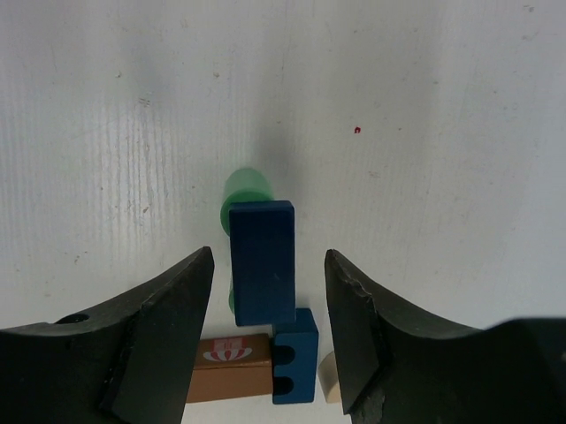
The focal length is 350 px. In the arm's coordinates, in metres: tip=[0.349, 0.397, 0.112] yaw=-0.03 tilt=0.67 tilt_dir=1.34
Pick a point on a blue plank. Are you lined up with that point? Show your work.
Blue plank: pixel (262, 261)
Where the gripper would land if lowered straight down: (266, 248)
Gap right in the picture: about -0.002 m
Gap up in the picture: about -0.007 m
Picture right, in the arm's axes = (cos(yaw), sin(yaw)) = (cos(-0.03), sin(-0.03)) = (1.000, -0.030)
Picture up, in the arm's axes = (-sin(yaw), cos(yaw)) = (0.030, 1.000)
Move = gap right * picture right + gap up * picture up = -0.002 * (1.000, -0.030) + (-0.007) * (0.030, 1.000) = (-0.002, -0.007) m
Target = tip + move = (0.349, 0.397) + (-0.002, -0.007) = (0.347, 0.390) m
Distance to move = sqrt((-0.002)^2 + (-0.007)^2) = 0.007 m
Lined up (within 0.02 m)? 0.007 < 0.02, so yes
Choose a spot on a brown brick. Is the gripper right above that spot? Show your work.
Brown brick: pixel (230, 367)
Where the gripper would land if lowered straight down: (266, 248)
Gap right in the picture: about -0.019 m
Gap up in the picture: about -0.100 m
Picture right, in the arm's axes = (cos(yaw), sin(yaw)) = (cos(-0.03), sin(-0.03)) = (1.000, -0.030)
Picture up, in the arm's axes = (-sin(yaw), cos(yaw)) = (0.030, 1.000)
Move = gap right * picture right + gap up * picture up = -0.019 * (1.000, -0.030) + (-0.100) * (0.030, 1.000) = (-0.022, -0.099) m
Target = tip + move = (0.349, 0.397) + (-0.022, -0.099) = (0.327, 0.298) m
Distance to move = sqrt((-0.022)^2 + (-0.099)^2) = 0.101 m
Lined up (within 0.02 m)? 0.101 >= 0.02, so no
